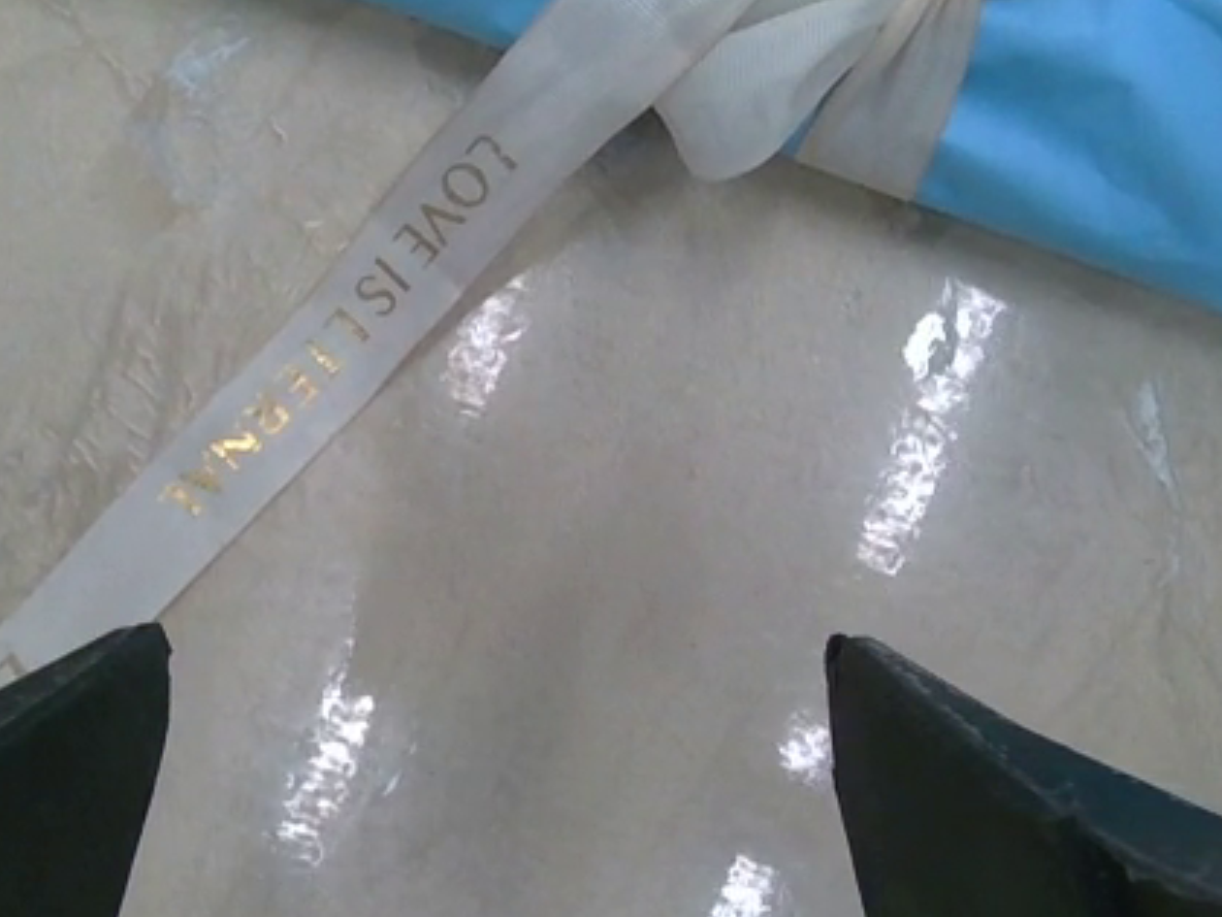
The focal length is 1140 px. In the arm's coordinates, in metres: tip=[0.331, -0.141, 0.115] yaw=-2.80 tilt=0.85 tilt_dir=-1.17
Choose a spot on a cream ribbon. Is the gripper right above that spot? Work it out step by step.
Cream ribbon: pixel (760, 10)
Going straight down, the gripper lands at: (542, 585)
Offset right in the image: about 0.040 m
Offset up in the image: about 0.103 m
Image right, in the arm's axes = (cos(yaw), sin(yaw)) = (cos(-2.80), sin(-2.80)) = (-0.942, -0.335)
Image up, in the arm's axes = (-sin(yaw), cos(yaw)) = (0.335, -0.942)
Move = offset right * image right + offset up * image up = 0.040 * (-0.942, -0.335) + 0.103 * (0.335, -0.942) = (-0.003, -0.110) m
New position = tip + move = (0.331, -0.141) + (-0.003, -0.110) = (0.328, -0.251) m
Length of the move = sqrt((-0.003)^2 + (-0.110)^2) = 0.110 m
Lined up (within 0.02 m)? 0.110 >= 0.02, so no
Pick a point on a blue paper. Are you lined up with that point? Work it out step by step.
Blue paper: pixel (1220, 114)
Going straight down, the gripper lands at: (542, 585)
Offset right in the image: about 0.119 m
Offset up in the image: about 0.087 m
Image right, in the arm's axes = (cos(yaw), sin(yaw)) = (cos(-2.80), sin(-2.80)) = (-0.942, -0.335)
Image up, in the arm's axes = (-sin(yaw), cos(yaw)) = (0.335, -0.942)
Move = offset right * image right + offset up * image up = 0.119 * (-0.942, -0.335) + 0.087 * (0.335, -0.942) = (-0.083, -0.122) m
New position = tip + move = (0.331, -0.141) + (-0.083, -0.122) = (0.248, -0.263) m
Length of the move = sqrt((-0.083)^2 + (-0.122)^2) = 0.148 m
Lined up (within 0.02 m)? 0.148 >= 0.02, so no
